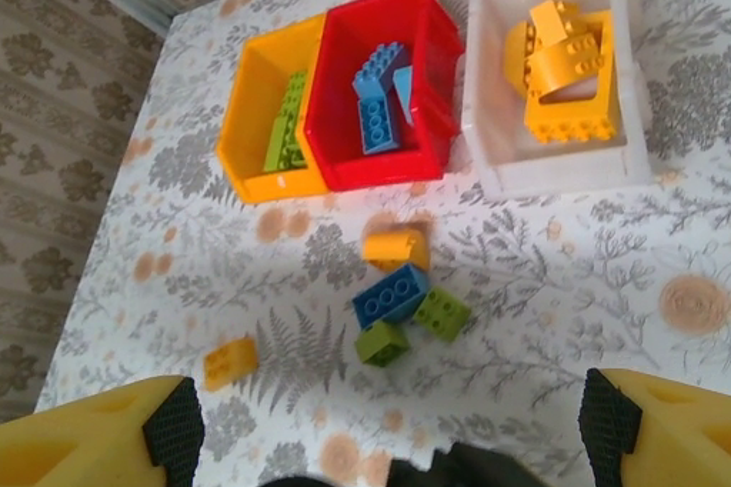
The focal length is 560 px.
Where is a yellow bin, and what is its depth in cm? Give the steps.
Position in the image: (240, 142)
Edges: (269, 33), (273, 200)
Size in pixels = sqrt((273 - 269)^2 + (200 - 33)^2) = 167 px
Real size: about 18.3 cm
Depth = focal length * real size / size in pixels = 560 * 18.3 / 167 = 61.4 cm
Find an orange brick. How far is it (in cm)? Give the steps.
Position in the image: (394, 247)
Edges: (363, 249), (429, 249)
Size in pixels = 429 - 363 = 66 px
Real size: about 5.5 cm
Depth = focal length * real size / size in pixels = 560 * 5.5 / 66 = 46.7 cm
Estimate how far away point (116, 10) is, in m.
0.923
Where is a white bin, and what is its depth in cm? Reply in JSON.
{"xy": [566, 169], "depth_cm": 39.7}
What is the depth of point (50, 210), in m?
0.815
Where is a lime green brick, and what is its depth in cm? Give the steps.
Position in the image: (380, 340)
Edges: (358, 358), (402, 330)
Size in pixels = sqrt((402 - 358)^2 + (358 - 330)^2) = 52 px
Real size: about 4.1 cm
Depth = focal length * real size / size in pixels = 560 * 4.1 / 52 = 44.2 cm
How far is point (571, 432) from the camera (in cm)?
36.6
